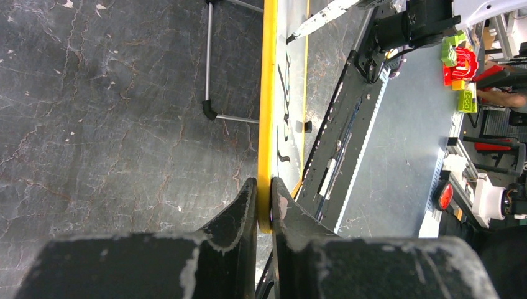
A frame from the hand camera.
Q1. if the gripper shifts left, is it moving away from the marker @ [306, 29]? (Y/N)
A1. Y

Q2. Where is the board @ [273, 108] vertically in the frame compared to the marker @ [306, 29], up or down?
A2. down

